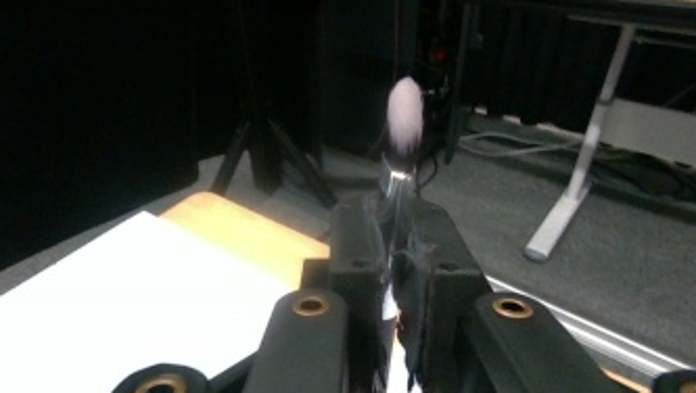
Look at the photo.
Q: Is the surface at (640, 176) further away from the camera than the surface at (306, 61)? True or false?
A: true
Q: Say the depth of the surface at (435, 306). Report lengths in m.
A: 0.08 meters
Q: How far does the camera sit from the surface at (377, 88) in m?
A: 1.55 meters
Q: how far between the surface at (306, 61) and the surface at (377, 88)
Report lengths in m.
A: 0.26 meters
